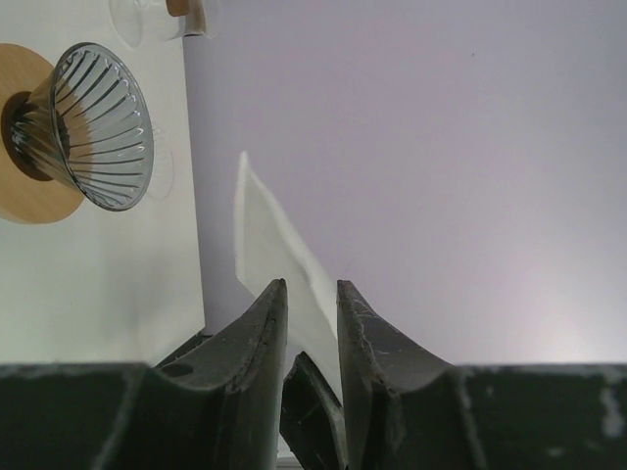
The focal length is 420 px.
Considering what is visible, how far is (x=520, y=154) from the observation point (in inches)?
31.85

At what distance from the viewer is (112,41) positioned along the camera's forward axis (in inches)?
22.63

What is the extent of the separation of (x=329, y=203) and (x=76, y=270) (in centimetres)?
49.9

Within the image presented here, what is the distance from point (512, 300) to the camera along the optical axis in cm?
83.7

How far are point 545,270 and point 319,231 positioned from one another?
45.4cm

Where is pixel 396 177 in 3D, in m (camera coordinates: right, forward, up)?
(0.165, 0.841, 0.114)

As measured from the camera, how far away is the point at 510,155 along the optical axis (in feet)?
2.663

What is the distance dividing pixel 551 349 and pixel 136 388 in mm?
968

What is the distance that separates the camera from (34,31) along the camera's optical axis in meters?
0.434

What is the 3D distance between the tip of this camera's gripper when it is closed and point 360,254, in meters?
0.721

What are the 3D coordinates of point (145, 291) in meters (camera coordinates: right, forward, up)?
(-0.252, 0.629, -0.084)

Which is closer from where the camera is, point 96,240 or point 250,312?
point 250,312

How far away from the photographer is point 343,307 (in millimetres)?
112

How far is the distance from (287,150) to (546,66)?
0.520 m

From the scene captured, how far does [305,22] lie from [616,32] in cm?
58.3

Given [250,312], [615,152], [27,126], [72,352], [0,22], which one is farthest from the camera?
[615,152]

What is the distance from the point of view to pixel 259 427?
7.3 cm

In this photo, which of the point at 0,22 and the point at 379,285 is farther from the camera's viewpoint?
the point at 379,285

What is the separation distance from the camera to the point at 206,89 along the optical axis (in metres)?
0.868

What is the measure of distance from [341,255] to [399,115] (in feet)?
0.992

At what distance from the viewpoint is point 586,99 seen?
786 millimetres

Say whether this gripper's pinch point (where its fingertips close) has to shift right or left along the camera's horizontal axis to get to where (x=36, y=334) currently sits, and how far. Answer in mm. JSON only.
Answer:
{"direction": "left", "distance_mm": 275}

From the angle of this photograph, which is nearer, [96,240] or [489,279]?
[96,240]

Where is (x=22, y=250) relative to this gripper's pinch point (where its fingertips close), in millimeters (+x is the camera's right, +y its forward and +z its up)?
(-280, 254, 4)

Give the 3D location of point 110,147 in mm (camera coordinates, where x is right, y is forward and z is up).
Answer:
(-160, 331, 69)

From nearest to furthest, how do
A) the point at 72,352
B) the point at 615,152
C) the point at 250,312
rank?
1. the point at 250,312
2. the point at 72,352
3. the point at 615,152

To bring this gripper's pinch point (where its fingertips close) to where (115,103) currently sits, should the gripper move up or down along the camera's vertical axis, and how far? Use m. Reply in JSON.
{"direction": "up", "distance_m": 0.118}
